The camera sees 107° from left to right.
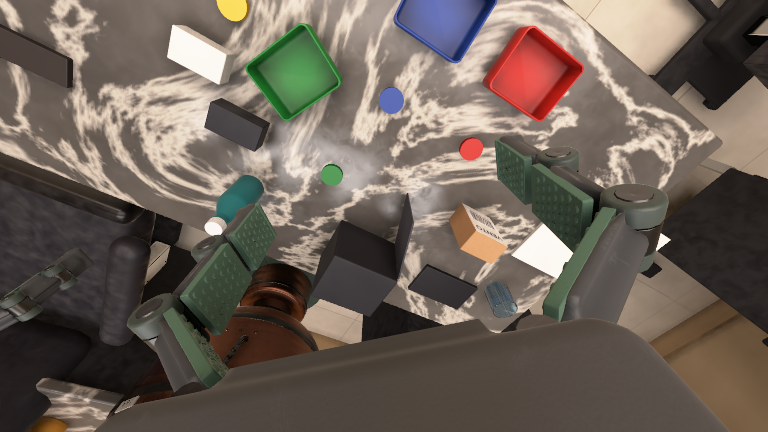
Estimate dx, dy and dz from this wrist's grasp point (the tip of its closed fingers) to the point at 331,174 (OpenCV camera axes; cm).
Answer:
(-10.2, -6.9, 41.1)

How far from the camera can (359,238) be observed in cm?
62.1

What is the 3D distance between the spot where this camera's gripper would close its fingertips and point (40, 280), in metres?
0.370

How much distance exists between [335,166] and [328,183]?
4.0cm

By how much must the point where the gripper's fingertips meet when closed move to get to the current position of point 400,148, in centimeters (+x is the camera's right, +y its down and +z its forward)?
(3.6, -11.7, 39.6)

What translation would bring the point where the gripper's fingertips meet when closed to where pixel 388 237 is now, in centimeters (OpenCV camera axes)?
(1.5, 6.5, 50.5)

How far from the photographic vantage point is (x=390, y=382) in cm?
4.2

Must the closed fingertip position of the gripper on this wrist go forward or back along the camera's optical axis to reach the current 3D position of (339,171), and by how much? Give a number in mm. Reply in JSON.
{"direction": "forward", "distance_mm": 408}

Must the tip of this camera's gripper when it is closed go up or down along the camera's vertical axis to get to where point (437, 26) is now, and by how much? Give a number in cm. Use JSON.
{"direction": "up", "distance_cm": 28.7}

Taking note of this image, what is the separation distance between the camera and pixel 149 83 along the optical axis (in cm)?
49.9

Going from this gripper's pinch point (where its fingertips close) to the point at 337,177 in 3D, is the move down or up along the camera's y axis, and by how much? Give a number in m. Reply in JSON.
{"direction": "up", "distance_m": 0.063}

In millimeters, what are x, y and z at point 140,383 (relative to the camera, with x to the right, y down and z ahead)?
(-475, 327, 563)

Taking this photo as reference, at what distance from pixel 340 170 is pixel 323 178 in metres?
0.040

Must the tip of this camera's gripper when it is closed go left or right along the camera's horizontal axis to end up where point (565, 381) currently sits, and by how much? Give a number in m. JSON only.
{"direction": "right", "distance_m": 0.027}

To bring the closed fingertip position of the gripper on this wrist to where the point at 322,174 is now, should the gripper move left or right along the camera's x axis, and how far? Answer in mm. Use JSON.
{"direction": "left", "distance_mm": 120}

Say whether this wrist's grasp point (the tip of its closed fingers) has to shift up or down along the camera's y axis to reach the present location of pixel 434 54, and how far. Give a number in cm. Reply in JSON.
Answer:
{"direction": "up", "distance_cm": 25.5}

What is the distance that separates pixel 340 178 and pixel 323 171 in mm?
36

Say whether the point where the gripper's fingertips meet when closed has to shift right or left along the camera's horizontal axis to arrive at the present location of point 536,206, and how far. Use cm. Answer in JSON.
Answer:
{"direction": "right", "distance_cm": 7.0}

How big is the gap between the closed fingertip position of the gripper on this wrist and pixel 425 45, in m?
0.399

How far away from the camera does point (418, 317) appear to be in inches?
46.16
